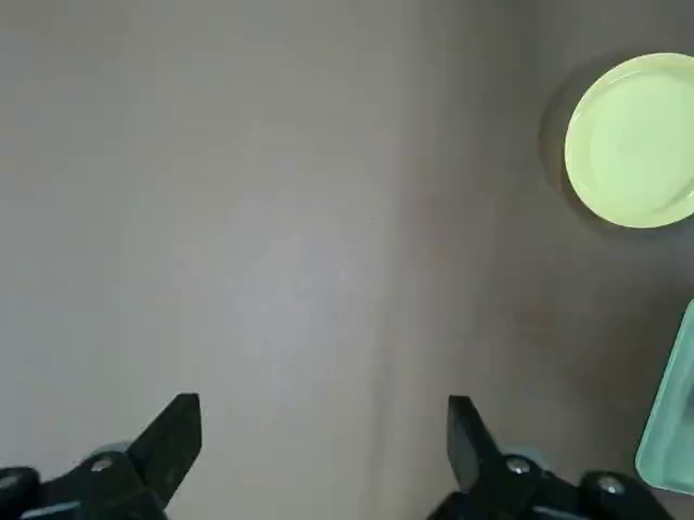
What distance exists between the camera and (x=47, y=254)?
54.2 centimetres

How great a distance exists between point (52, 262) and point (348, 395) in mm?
424

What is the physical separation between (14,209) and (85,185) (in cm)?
10.2

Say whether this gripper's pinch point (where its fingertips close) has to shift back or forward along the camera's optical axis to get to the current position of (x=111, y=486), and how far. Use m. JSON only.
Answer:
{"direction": "back", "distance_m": 0.068}

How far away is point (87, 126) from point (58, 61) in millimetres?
80

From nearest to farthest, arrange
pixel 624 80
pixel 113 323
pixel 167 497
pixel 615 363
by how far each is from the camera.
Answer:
pixel 167 497
pixel 624 80
pixel 615 363
pixel 113 323

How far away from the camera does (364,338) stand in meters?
0.535

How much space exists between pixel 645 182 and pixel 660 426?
1.005 feet

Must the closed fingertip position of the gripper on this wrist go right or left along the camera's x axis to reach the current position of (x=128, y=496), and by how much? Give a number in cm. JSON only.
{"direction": "left", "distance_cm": 3.4}

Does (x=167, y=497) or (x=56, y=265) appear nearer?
(x=167, y=497)

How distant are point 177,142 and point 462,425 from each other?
0.497 metres

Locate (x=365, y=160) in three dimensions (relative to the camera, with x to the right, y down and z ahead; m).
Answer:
(0.020, -0.124, 0.498)

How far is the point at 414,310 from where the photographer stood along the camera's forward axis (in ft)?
1.721

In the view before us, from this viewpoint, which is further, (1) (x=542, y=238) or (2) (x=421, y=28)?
(1) (x=542, y=238)

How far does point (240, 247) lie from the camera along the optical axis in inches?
20.68

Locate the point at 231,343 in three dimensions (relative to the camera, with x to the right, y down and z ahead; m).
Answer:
(-0.153, 0.102, 0.547)

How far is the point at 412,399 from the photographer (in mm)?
544

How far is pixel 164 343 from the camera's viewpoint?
55.3 cm

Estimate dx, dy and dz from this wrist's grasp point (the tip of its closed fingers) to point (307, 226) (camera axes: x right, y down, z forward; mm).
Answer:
(-42, -98, 359)

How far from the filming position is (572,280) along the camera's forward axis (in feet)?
1.661

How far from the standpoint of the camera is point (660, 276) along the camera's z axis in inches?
19.63

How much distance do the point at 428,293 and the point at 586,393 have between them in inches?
9.42

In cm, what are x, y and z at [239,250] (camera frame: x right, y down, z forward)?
(-13.7, -1.9, 52.6)

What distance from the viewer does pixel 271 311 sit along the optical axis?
21.12 inches

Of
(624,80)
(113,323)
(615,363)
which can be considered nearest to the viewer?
(624,80)

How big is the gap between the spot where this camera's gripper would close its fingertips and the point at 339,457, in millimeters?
458

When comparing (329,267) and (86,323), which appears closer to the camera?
(329,267)
